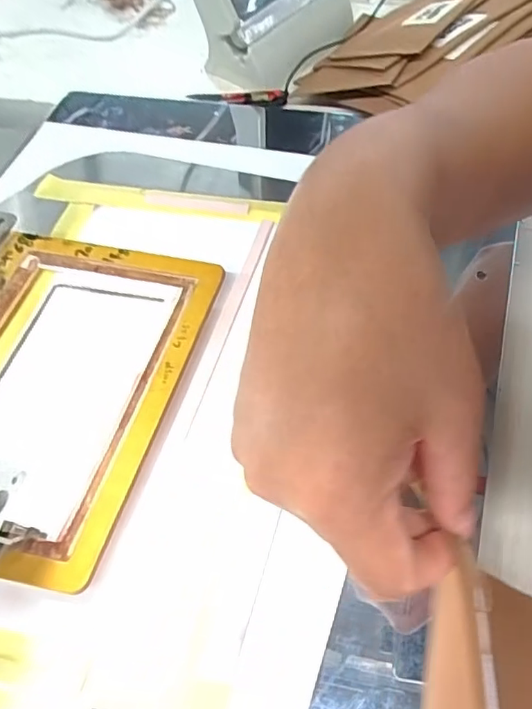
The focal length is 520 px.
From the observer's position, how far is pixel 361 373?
136mm

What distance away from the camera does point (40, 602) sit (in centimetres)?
31.8

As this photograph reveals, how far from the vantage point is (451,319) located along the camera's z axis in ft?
0.47

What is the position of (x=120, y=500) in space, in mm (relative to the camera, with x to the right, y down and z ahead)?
(-76, 89, 328)

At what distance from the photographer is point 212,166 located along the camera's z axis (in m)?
0.49

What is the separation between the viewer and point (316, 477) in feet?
0.44

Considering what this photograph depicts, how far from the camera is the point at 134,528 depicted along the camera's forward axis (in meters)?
0.33

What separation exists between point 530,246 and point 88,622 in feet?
1.30

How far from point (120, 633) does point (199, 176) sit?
36.9 centimetres

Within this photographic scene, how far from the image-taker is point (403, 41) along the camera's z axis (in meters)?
0.50

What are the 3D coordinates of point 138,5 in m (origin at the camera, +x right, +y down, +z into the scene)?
(-0.131, -0.417, 0.718)

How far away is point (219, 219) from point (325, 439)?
0.35 meters

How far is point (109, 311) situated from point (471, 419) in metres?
0.34

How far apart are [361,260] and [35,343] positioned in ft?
1.13

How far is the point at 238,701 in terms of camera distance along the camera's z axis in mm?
262

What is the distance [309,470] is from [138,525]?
0.22 m

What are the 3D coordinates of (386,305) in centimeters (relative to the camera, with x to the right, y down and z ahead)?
(3.5, -1.2, 13.8)

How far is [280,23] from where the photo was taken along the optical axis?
1.803 feet
